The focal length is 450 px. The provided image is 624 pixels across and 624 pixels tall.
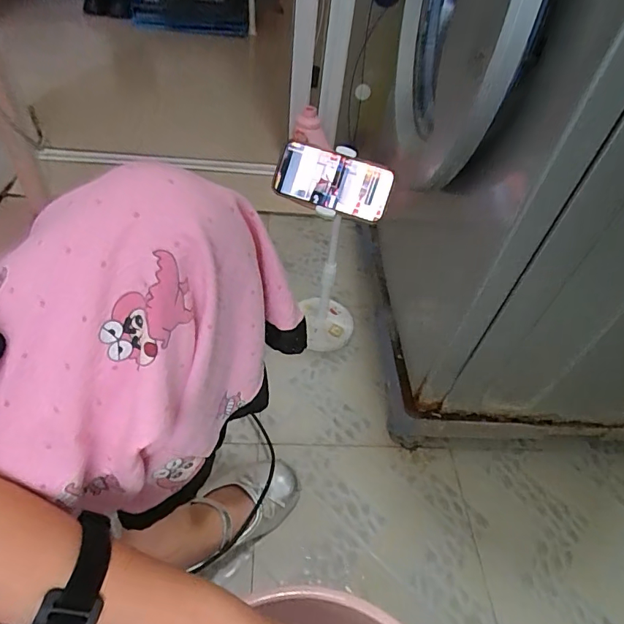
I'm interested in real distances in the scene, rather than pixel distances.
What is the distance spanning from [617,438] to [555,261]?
41.2 cm

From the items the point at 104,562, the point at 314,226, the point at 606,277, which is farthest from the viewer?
the point at 314,226

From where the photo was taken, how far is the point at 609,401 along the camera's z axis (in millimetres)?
603

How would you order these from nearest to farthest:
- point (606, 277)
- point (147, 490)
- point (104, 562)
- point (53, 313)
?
1. point (53, 313)
2. point (104, 562)
3. point (147, 490)
4. point (606, 277)

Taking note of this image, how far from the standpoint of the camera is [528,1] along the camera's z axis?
33.5 centimetres

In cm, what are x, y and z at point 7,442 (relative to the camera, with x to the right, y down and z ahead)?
(-18.9, 8.1, 28.0)

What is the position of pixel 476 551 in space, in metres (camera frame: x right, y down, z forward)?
(0.221, 0.321, 0.607)

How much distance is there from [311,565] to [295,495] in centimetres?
8.6

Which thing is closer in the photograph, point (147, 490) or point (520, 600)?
point (147, 490)

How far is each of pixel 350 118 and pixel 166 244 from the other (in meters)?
1.02

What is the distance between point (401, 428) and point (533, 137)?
1.390 feet

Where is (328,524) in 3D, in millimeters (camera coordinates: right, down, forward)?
(22, 290, 616)

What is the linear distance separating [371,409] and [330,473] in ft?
0.42

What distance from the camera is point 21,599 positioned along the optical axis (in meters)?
0.27

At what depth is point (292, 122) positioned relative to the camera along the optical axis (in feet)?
3.39

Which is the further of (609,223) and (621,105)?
(609,223)

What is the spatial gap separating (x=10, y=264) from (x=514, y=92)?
1.382ft

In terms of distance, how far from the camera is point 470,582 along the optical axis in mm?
581

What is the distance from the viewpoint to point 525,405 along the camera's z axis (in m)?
0.62

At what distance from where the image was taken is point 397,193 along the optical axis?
1.00 meters

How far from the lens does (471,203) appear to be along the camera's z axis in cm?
91.2

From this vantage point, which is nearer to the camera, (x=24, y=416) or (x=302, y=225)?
(x=24, y=416)

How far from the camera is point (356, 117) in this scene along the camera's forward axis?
1132mm
